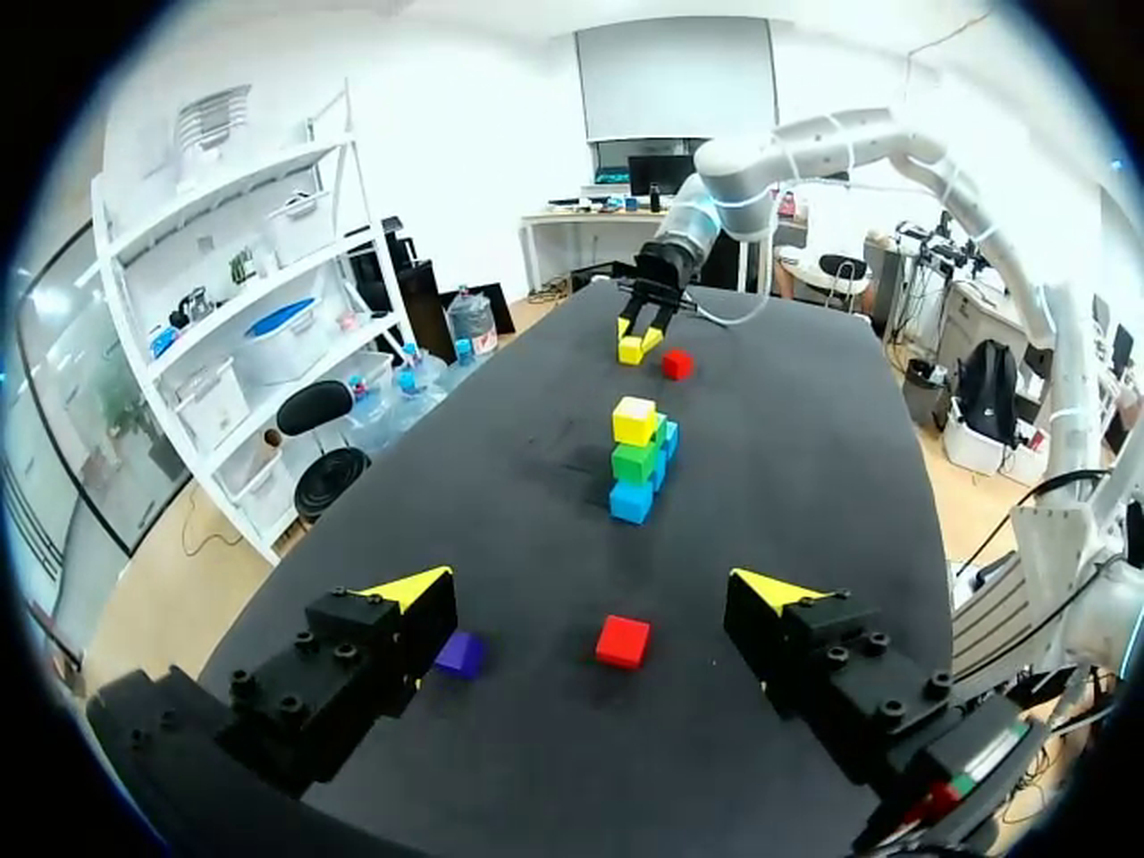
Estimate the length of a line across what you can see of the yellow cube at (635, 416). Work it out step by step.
Real size ~ 4.3 cm
Edge pixels: (635, 397), (635, 445)
Size in pixels = 445 - 397 = 48 px
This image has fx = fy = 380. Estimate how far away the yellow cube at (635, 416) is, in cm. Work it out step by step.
Distance = focal length * real size / size in pixels = 380 * 4.3 / 48 = 34.0 cm
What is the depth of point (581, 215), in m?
2.42
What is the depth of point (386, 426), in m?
1.21
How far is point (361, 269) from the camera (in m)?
1.63
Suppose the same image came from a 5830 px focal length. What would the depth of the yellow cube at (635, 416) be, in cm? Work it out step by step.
Distance = focal length * real size / size in pixels = 5830 * 4.3 / 48 = 522.3 cm
